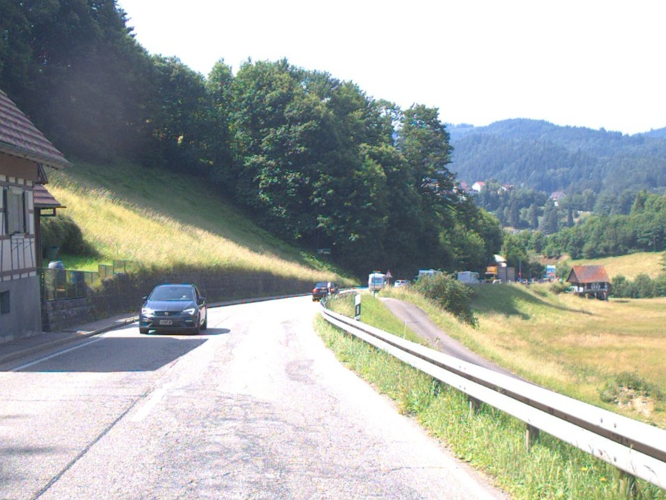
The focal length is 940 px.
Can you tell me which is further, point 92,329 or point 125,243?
point 125,243

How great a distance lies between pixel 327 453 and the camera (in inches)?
339

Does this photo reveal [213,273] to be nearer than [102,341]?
No

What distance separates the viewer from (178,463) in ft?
25.8

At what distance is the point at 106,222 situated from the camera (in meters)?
57.1

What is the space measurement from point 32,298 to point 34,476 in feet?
57.1

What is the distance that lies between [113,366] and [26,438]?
26.1 ft

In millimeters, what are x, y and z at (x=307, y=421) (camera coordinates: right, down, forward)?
(-293, 1856, 10647)

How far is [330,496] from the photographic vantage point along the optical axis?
6.84m

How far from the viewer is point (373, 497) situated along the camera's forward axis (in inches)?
270

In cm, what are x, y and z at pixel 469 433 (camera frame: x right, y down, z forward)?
(130, 168, 912)

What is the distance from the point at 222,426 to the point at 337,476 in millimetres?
2837

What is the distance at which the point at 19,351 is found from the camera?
1883 centimetres

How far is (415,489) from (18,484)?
9.83 ft

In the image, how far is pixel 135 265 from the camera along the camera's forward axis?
45.8m

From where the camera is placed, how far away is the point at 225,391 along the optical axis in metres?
13.2

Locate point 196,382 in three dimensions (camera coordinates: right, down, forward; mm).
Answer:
(-2106, 1956, 14395)

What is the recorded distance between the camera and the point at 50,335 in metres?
24.0

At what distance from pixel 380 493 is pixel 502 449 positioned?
152 centimetres

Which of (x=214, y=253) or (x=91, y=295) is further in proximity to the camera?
(x=214, y=253)

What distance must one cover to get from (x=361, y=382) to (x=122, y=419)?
225 inches

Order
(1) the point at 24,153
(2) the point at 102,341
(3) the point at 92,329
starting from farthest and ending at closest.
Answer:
(3) the point at 92,329 > (2) the point at 102,341 > (1) the point at 24,153

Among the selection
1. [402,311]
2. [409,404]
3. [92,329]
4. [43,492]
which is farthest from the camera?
[402,311]
